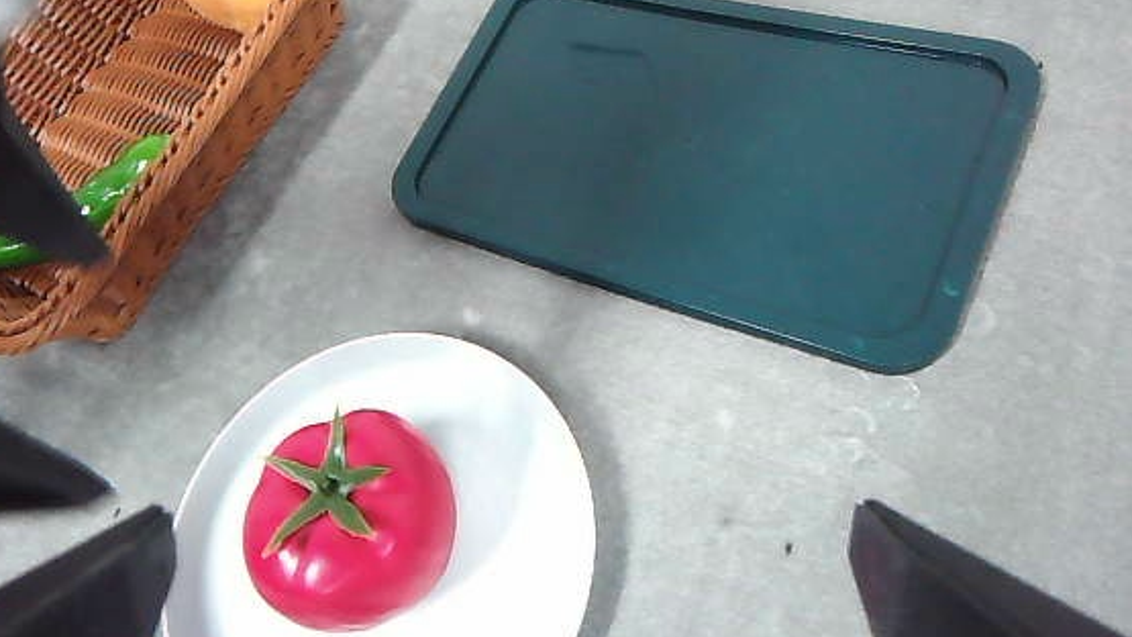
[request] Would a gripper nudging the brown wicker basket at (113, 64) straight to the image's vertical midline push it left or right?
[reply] right
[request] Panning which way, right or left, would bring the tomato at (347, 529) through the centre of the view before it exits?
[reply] left
